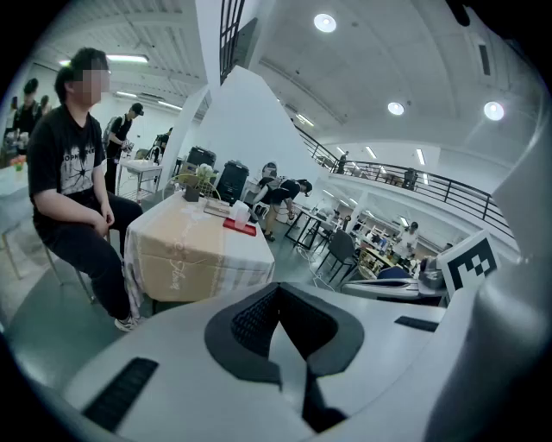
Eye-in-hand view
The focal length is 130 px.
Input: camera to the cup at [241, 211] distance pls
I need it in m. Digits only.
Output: 0.754
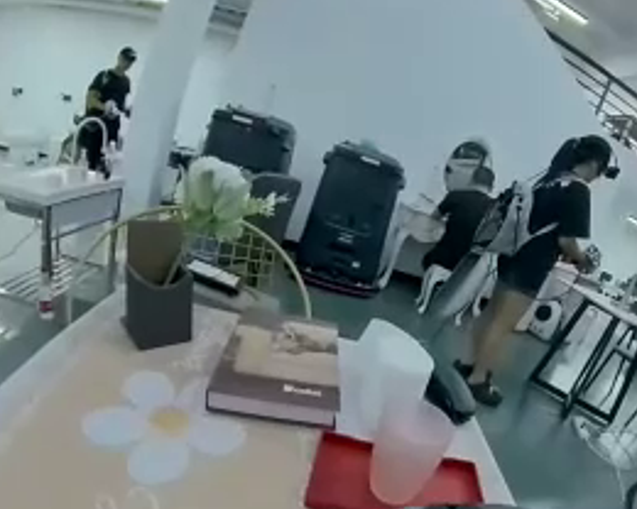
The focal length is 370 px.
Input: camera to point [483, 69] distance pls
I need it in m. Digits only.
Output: 3.069
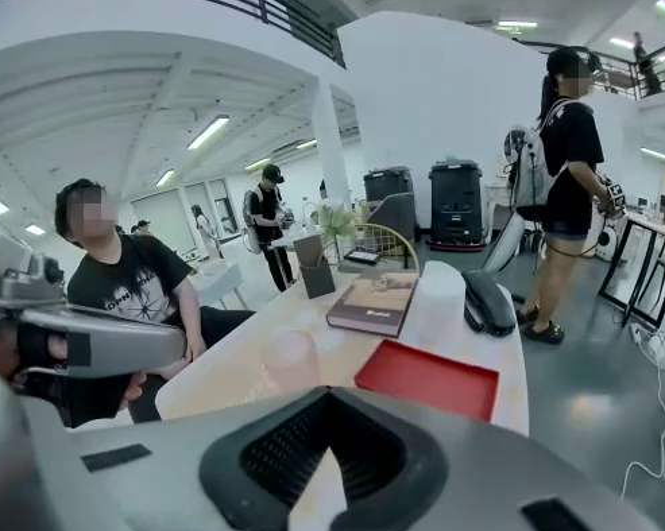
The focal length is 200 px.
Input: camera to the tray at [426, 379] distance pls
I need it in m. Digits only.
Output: 0.258
